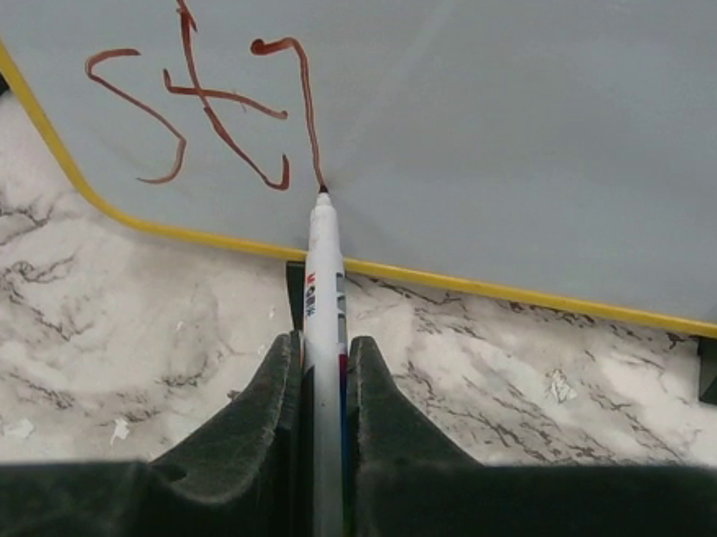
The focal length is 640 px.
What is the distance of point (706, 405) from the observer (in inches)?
8.29

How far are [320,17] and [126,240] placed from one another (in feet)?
0.501

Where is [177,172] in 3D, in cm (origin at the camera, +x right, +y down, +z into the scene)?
(-6.0, -3.2, 21.1)

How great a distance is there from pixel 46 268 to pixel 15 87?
0.307 feet

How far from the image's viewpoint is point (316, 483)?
10.2cm

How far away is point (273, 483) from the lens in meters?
0.075

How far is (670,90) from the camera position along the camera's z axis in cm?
13.9

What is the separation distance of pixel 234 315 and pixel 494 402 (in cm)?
10.2

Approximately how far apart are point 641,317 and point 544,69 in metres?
0.098

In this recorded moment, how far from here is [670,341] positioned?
22.0cm

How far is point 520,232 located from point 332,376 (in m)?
0.086

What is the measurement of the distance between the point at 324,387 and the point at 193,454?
0.046m

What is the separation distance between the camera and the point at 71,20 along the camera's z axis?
169 millimetres

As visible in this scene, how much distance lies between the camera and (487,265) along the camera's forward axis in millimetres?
206

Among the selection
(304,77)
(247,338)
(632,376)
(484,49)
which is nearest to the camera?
(484,49)

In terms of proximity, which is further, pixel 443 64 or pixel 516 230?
pixel 516 230

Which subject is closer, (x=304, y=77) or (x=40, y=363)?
(x=304, y=77)

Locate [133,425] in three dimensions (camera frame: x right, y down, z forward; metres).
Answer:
(-0.084, 0.058, 0.237)

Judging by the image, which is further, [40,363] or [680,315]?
[40,363]

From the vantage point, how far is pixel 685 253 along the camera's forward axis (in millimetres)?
178

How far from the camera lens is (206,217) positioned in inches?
8.97

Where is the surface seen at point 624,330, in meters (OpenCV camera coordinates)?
(0.093, 0.022, 0.223)

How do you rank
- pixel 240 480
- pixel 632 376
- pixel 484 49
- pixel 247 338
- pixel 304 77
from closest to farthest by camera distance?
pixel 240 480
pixel 484 49
pixel 304 77
pixel 632 376
pixel 247 338
